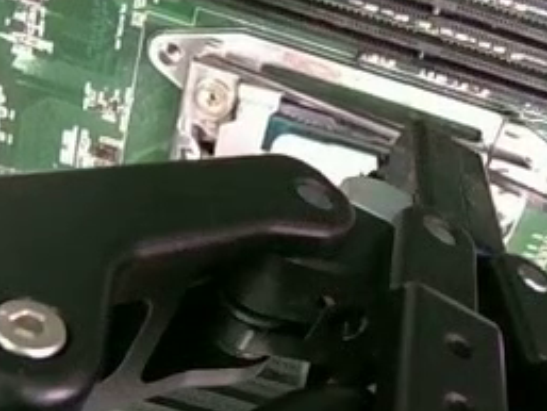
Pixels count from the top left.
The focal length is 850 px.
Report the depth value at point <277, 245>. I need it in centimetres. Just the number. 10.7
Is the camera closer to point <433, 324> than to point <245, 13>? (yes/no) Yes
What's the camera depth reading for point <503, 175>? I need it in centimetres. Just the number. 19.6
Camera-to-point <143, 107> range? I need it in centimetres. Just the number. 20.5
